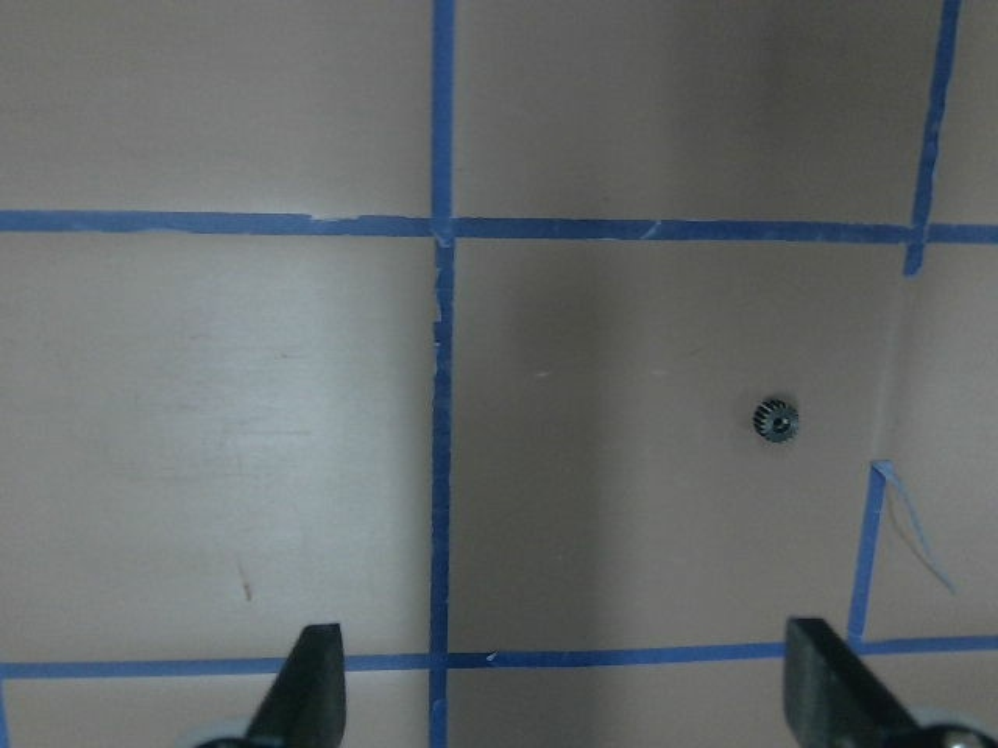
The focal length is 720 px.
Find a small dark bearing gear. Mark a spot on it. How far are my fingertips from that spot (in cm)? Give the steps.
Where the fingertips would meet: at (559, 636), depth ~ 16.0 cm
Small dark bearing gear: at (777, 421), depth ~ 38.7 cm
Forward = object depth - fingertip depth = 38.7 - 16.0 = 22.7 cm
Right of the fingertips ~ 13.4 cm
Down from the fingertips ~ -3.4 cm
Straight-line distance = sqrt(forward**2 + right**2 + down**2) = sqrt(22.7**2 + 13.4**2 + (-3.4)**2) = 26.6 cm
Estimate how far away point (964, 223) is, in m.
0.37
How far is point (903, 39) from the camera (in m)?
0.35
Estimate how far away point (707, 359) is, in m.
0.38
